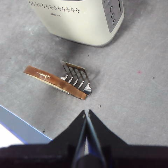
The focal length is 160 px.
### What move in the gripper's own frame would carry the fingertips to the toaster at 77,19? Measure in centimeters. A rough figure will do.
The move is 2 cm to the left, 8 cm up and 30 cm forward.

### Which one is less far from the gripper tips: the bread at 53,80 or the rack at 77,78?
Closer one's the bread.

